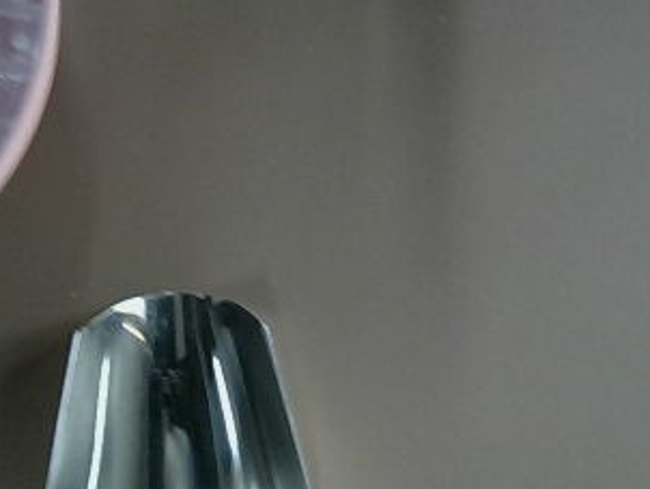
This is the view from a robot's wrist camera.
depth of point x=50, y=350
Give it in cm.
36.5
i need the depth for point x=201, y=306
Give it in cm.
35.9
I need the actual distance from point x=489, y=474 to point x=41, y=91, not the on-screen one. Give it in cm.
21.3
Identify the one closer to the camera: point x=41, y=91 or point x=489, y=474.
point x=41, y=91
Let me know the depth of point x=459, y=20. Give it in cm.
37.3
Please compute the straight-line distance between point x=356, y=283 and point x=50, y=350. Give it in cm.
11.7
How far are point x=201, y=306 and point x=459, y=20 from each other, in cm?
14.2
